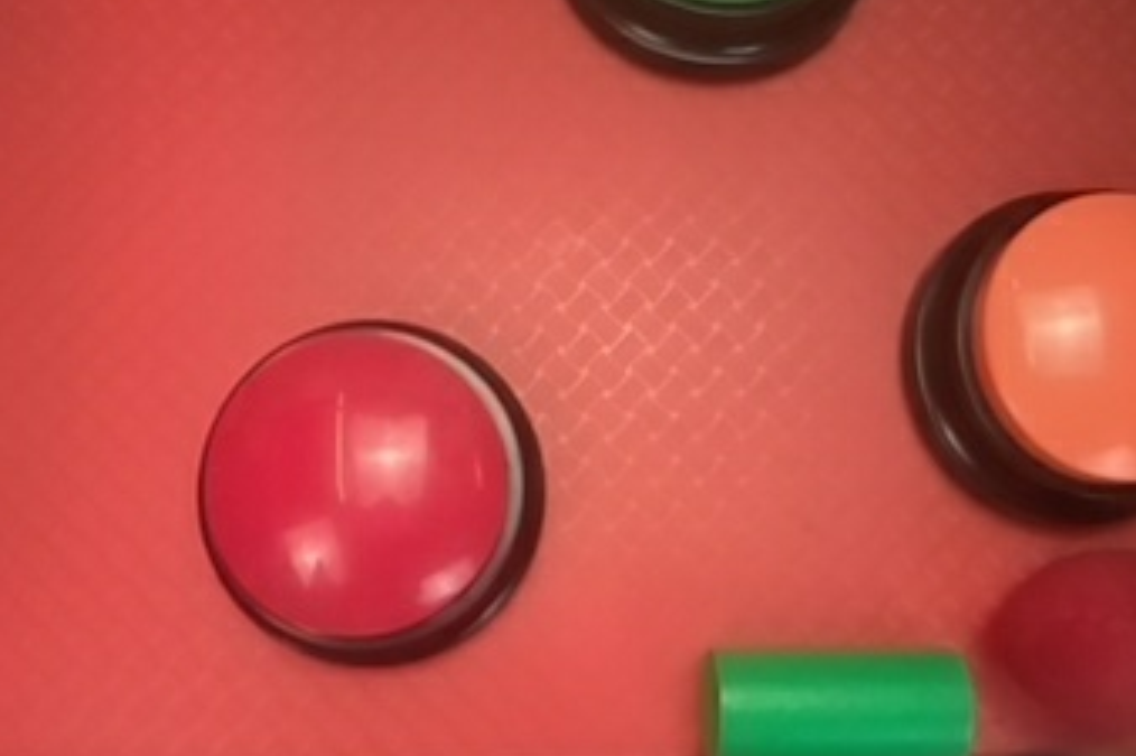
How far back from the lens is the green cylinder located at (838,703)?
10.2 in

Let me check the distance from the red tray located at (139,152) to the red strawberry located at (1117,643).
10.9 in

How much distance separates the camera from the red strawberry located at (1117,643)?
10.1 in

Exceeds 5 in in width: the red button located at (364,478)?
no

